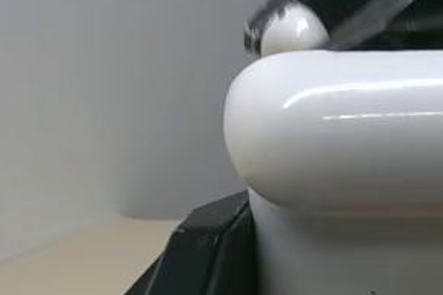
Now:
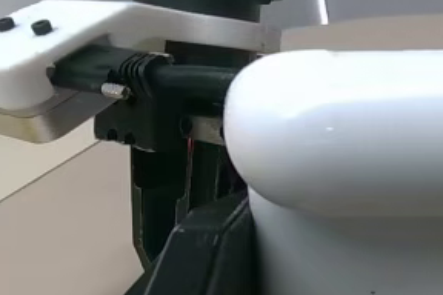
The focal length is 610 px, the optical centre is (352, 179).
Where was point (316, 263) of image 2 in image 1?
moved
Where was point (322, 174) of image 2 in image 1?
moved
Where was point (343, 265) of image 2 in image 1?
moved
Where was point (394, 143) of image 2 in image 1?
moved
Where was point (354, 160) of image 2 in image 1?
moved
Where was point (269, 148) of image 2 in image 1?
moved
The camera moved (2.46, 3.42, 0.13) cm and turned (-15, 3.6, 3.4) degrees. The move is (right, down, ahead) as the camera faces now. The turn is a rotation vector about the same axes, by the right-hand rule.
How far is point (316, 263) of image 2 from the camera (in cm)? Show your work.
In image 1: it moved, so can't triangulate
Depth by eye ≈ 8.5 cm
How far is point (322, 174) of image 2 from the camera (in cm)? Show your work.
In image 1: it moved, so can't triangulate
Depth by eye ≈ 6.9 cm
